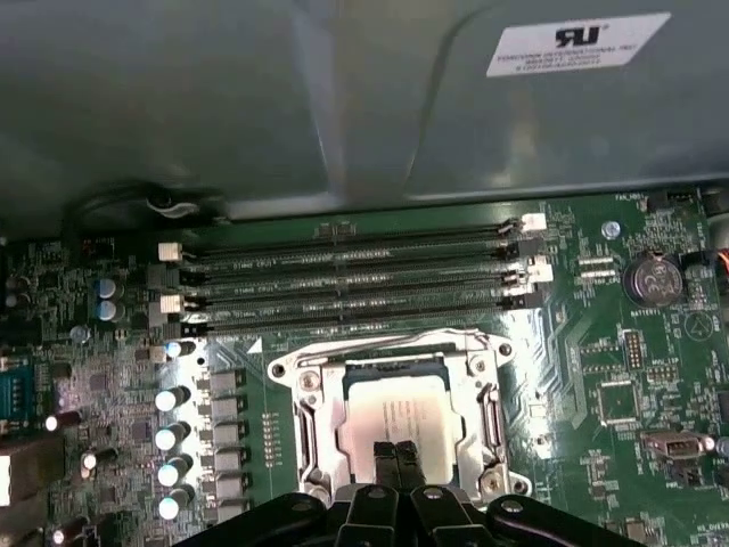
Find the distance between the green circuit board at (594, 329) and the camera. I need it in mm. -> Depth: 190 millimetres.
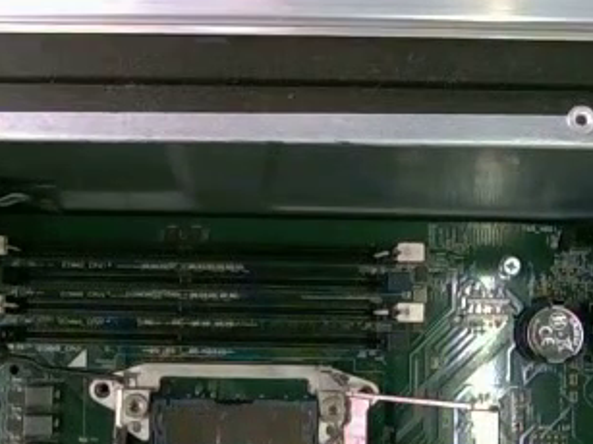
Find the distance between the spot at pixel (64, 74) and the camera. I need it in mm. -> Depth: 129 millimetres.
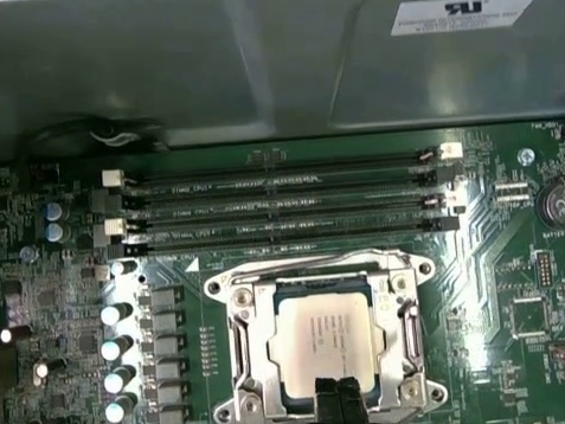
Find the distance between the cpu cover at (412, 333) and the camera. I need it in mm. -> Depth: 200 millimetres.
